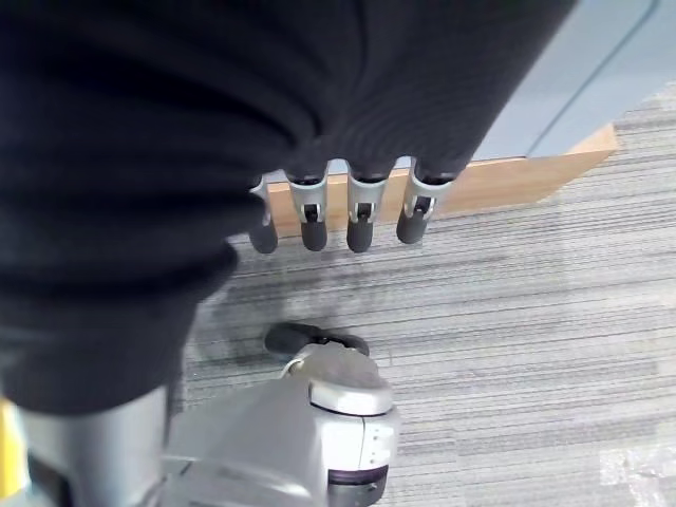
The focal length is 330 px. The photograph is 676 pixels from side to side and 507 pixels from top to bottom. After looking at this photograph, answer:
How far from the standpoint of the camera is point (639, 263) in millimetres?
552

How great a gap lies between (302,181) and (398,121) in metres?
0.060

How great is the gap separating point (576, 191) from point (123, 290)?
2.294ft

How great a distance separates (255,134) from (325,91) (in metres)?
0.017

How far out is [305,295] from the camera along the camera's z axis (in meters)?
0.575

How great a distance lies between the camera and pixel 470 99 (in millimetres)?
78

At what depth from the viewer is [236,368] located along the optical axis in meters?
0.568

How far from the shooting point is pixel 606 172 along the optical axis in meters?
0.567

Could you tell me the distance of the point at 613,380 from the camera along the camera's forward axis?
1.776ft

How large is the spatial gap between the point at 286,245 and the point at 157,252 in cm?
52.8

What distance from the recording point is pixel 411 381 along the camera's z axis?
0.555 m

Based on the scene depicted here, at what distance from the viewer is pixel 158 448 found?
0.099 metres

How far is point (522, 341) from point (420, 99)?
589 mm

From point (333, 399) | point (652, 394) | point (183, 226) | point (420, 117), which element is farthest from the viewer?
point (652, 394)

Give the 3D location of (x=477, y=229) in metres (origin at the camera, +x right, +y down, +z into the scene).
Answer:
(0.266, -0.069, 0.574)

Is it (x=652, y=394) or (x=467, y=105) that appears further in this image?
(x=652, y=394)

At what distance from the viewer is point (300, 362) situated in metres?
0.326

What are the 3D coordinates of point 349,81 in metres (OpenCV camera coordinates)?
(0.005, -0.037, 0.066)

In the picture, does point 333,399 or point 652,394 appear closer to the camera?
point 333,399

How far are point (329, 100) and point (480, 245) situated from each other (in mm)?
568

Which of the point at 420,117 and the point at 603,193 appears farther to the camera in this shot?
the point at 603,193

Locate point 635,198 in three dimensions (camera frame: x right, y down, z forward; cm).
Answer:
(52.3, -12.0, 56.1)

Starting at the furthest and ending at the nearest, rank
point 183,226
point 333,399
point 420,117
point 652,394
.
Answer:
point 652,394 → point 333,399 → point 420,117 → point 183,226
